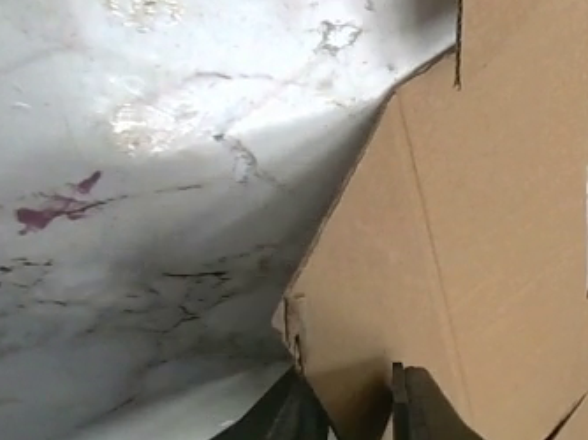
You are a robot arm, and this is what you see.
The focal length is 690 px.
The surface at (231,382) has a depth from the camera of 15.4cm.
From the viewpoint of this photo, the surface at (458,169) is 16.2cm away.
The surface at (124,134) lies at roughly 11.7cm from the camera.
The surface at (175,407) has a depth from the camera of 14.7cm.
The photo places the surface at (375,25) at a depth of 13.6cm.
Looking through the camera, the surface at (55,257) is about 11.9cm away.
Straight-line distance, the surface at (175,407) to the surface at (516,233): 10.2cm.
